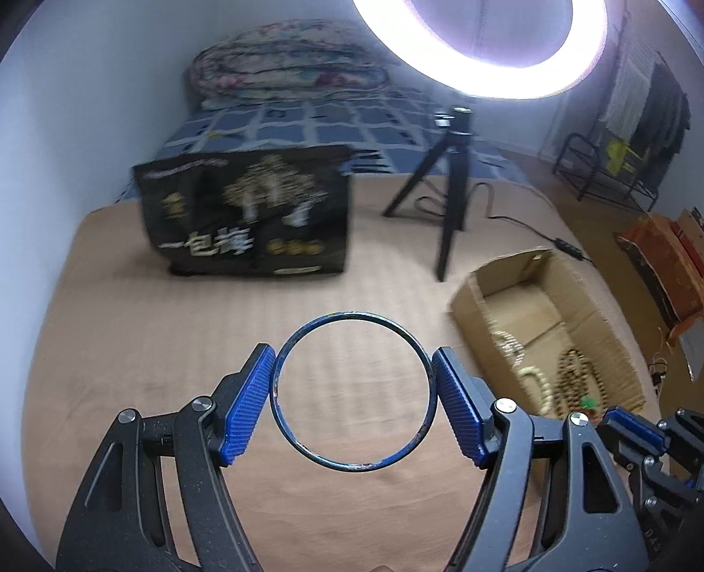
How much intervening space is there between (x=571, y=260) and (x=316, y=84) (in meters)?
0.925

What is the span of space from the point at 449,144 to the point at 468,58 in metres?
0.103

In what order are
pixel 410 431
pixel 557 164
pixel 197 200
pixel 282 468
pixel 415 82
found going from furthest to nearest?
pixel 557 164 > pixel 415 82 > pixel 197 200 > pixel 410 431 > pixel 282 468

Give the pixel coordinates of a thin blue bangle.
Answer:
[417,344]

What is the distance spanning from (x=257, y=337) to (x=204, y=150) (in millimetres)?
539

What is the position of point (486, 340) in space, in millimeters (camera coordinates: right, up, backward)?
(123, -50, -228)

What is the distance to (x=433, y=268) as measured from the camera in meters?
0.341

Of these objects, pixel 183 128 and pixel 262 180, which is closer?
pixel 262 180

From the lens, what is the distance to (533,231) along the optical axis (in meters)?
0.418

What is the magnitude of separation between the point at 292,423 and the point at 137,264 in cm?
29.8

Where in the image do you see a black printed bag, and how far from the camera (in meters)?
[248, 220], 0.261 meters

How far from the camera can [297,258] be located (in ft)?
0.945

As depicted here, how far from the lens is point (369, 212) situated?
15.66 inches

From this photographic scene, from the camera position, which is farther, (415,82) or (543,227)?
(415,82)

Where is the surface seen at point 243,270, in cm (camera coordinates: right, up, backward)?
(-12.3, 1.8, -29.5)

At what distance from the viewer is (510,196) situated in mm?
482

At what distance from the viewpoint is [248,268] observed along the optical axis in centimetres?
29.5

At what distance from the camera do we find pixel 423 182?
1.526 ft

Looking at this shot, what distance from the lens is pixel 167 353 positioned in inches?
9.29
